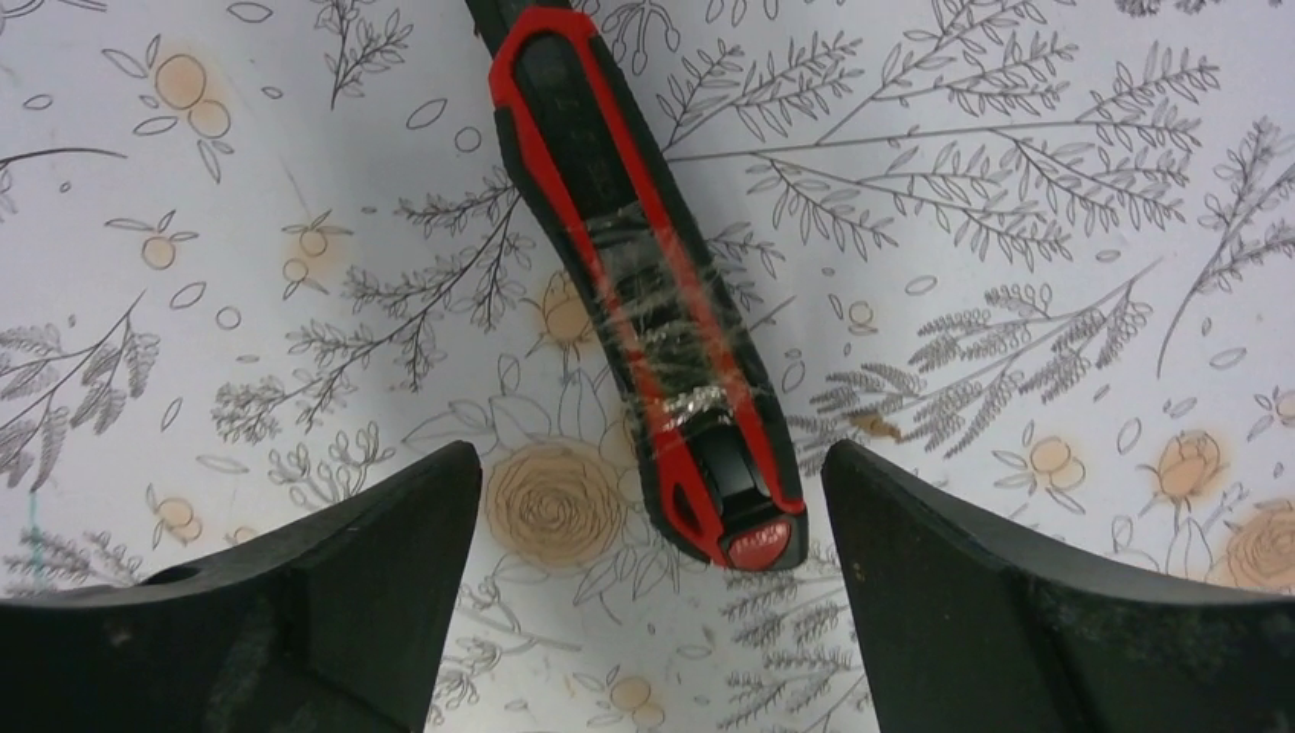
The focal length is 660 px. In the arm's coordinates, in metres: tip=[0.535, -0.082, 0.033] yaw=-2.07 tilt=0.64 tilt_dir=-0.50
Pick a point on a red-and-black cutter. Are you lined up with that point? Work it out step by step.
Red-and-black cutter: pixel (582, 153)
Going straight down, the gripper lands at: (650, 439)
Gap right in the picture ≈ -0.014 m
Gap up in the picture ≈ 0.066 m
Picture right, in the arm's axes = (cos(yaw), sin(yaw)) = (cos(-2.07), sin(-2.07)) = (-0.479, -0.878)
Picture up, in the arm's axes = (-sin(yaw), cos(yaw)) = (0.878, -0.479)
Move = gap right · picture right + gap up · picture up = -0.014 · (-0.479, -0.878) + 0.066 · (0.878, -0.479) = (0.065, -0.019) m
New position = tip + move = (0.535, -0.082) + (0.065, -0.019) = (0.600, -0.101) m
Length of the move = √(0.065² + (-0.019)²) = 0.068 m
Lined up (within 0.02 m)? 0.068 ≥ 0.02, so no
